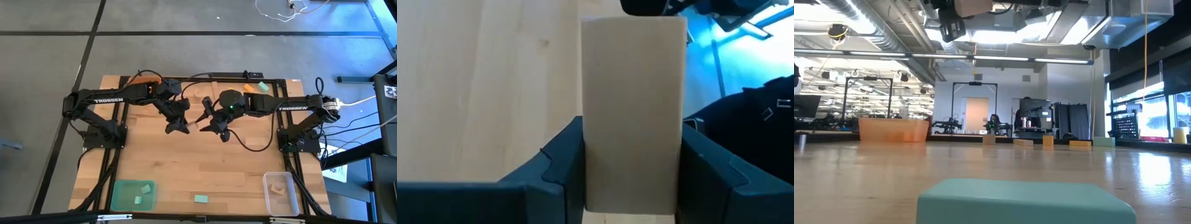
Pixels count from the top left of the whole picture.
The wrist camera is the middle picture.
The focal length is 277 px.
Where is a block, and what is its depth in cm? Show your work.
Pixel: (633, 88)
Edge pixels: (630, 214), (634, 16)
Size in the image = sqrt((634 - 630)^2 + (214 - 16)^2) = 198 px
Actual size ≈ 6.4 cm
Depth = focal length * actual size / size in the image = 277 * 6.4 / 198 = 9.0 cm
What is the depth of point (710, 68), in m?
2.18
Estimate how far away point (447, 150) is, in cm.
28.6
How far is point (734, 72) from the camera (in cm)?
232.3
